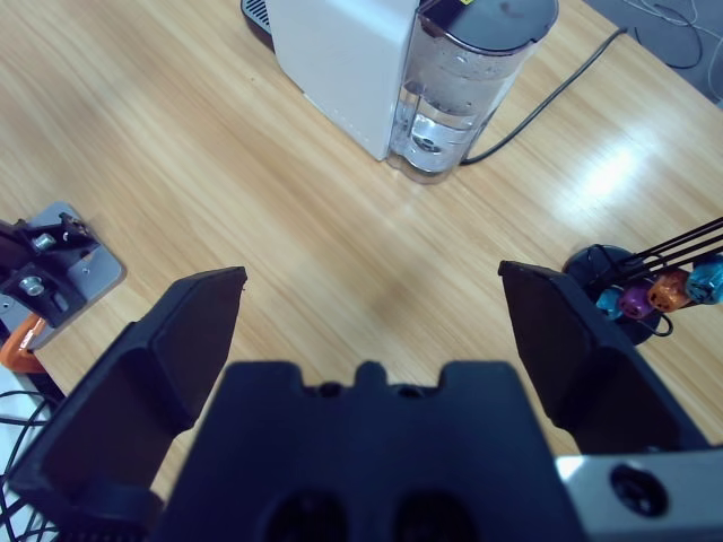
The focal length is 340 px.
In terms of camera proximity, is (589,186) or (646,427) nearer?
(646,427)

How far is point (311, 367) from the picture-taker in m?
0.32

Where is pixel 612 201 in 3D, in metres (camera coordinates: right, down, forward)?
(0.284, -0.099, 0.390)

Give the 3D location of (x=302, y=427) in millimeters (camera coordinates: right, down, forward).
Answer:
(-10, 21, 49)

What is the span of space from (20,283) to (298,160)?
27.4 centimetres

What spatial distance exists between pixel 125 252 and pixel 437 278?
12.38 inches

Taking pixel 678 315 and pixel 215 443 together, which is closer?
pixel 215 443

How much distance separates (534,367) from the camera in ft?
0.32

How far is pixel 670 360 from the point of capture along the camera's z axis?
0.35 metres

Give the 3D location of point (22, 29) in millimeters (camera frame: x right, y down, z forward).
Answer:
(-445, -328, 391)

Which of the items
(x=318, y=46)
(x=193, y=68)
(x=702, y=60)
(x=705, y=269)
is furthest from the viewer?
(x=702, y=60)

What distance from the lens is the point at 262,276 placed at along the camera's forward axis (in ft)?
1.10

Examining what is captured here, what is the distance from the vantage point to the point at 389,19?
0.23 m

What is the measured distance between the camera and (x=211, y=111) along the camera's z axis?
379 millimetres

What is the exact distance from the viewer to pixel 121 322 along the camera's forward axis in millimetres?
314

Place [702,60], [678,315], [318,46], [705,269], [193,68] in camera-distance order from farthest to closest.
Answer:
[702,60] > [193,68] > [678,315] > [318,46] > [705,269]

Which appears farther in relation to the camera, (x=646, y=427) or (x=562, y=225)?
(x=562, y=225)

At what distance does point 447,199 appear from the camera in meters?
0.38

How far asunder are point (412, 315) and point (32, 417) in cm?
35.6

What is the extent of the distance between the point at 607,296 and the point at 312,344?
0.29 meters

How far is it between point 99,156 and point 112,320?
0.598ft

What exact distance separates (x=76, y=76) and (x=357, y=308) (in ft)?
1.41

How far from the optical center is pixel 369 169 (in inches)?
14.83
